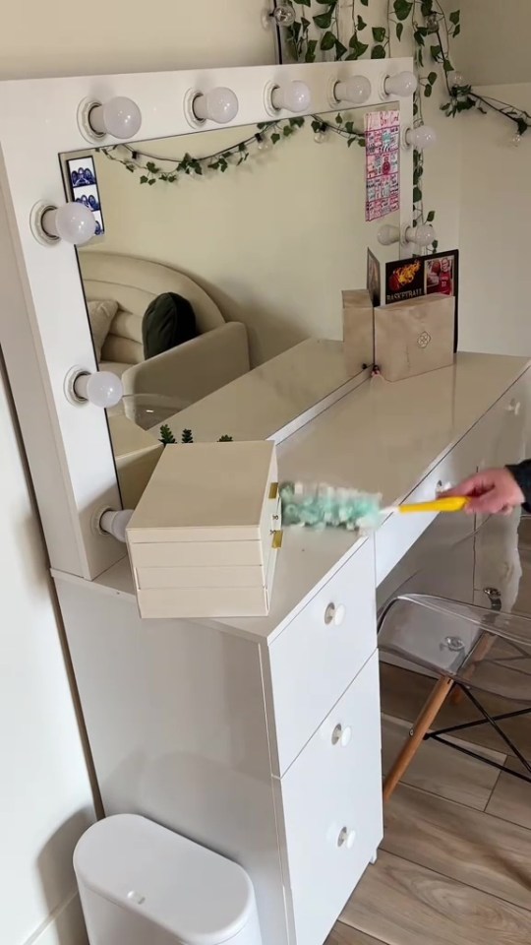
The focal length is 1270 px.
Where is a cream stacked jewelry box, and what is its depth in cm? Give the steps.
Position in the image: (207, 532)
Edges: (180, 616), (235, 443)
Apparent size = sqrt((235 - 180)^2 + (616 - 443)^2) = 182 px
True size: about 26.7 cm
Depth = focal length * true size / apparent size = 1270 * 26.7 / 182 = 186.3 cm
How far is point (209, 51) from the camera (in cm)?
223.6
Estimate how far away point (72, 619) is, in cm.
208.2
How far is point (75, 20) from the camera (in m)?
1.949
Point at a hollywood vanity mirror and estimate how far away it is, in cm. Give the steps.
Position in the image: (227, 274)
Edges: (124, 504), (360, 79)
Apparent size = sqrt((360 - 124)^2 + (504 - 79)^2) = 486 px
True size: about 87.4 cm
Depth = focal length * true size / apparent size = 1270 * 87.4 / 486 = 228.4 cm
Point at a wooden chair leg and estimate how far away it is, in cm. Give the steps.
Position in the image: (417, 734)
Edges: (383, 799), (448, 678)
Apparent size = sqrt((448 - 383)^2 + (799 - 678)^2) = 137 px
True size: about 25.6 cm
Depth = focal length * true size / apparent size = 1270 * 25.6 / 137 = 237.3 cm
